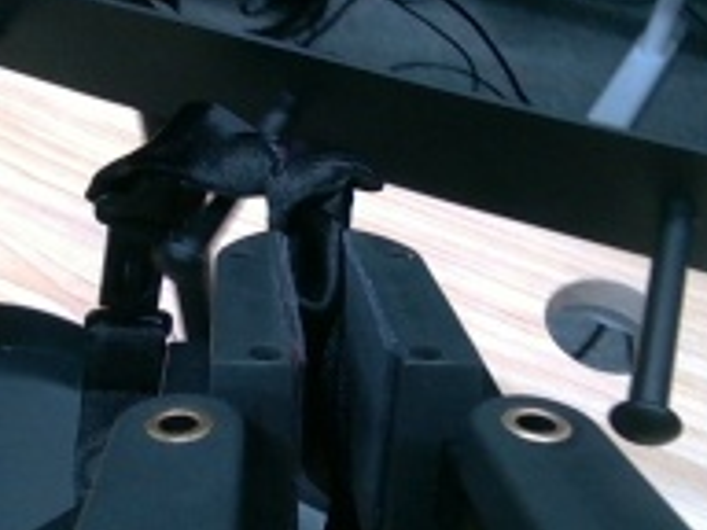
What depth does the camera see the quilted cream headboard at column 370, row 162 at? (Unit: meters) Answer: no quilted cream headboard visible
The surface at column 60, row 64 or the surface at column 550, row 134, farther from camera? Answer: surface at column 60, row 64
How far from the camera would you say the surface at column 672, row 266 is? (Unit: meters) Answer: 0.123
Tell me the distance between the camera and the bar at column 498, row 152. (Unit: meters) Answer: 0.136
